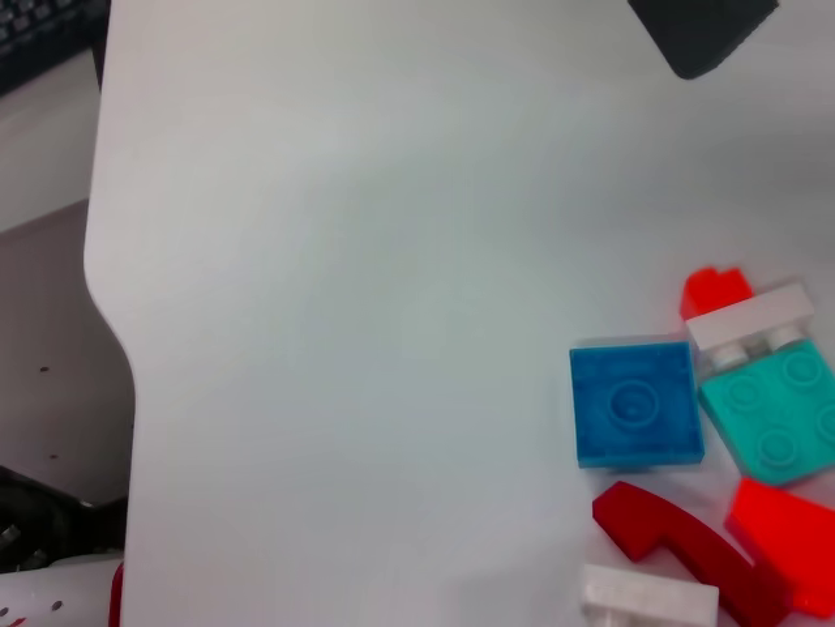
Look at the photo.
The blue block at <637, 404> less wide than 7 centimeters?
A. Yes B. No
A. Yes

